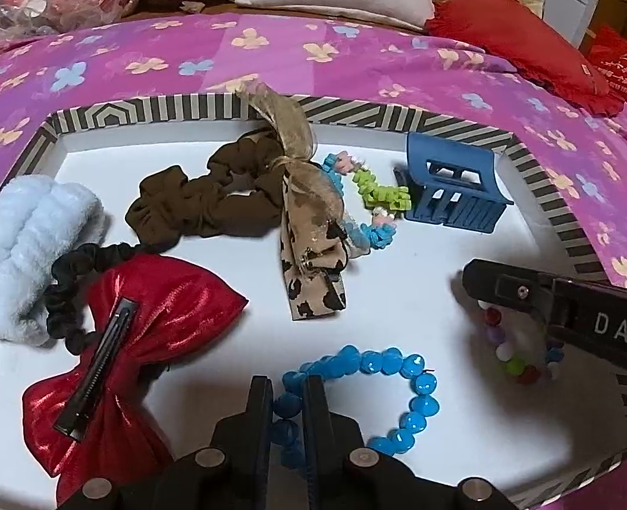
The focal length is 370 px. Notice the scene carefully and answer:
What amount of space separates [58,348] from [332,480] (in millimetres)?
130

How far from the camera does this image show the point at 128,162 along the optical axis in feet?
0.668

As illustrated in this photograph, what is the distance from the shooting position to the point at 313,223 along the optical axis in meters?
0.143

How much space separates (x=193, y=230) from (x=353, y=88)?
0.688ft

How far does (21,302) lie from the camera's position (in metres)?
0.109

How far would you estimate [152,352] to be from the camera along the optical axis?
0.383 feet

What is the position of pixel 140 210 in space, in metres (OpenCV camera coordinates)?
(-0.083, -0.023, 0.162)

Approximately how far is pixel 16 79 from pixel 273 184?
405mm

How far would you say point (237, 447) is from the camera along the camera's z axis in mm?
80

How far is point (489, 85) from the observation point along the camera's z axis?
401 mm

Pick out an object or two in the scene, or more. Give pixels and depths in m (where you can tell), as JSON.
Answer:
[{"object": "blue heart-bead bracelet", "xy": [384, 387]}, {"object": "striped-rim white tray", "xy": [580, 244], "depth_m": 0.180}]

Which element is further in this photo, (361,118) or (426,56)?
(426,56)

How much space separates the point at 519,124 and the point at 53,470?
0.464 metres

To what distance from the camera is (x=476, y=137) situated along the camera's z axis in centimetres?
23.8

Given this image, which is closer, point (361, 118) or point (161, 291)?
point (161, 291)

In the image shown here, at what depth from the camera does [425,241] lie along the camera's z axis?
19.8cm

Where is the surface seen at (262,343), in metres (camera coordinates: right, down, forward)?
(-0.021, 0.036, 0.147)

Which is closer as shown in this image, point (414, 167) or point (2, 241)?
point (2, 241)
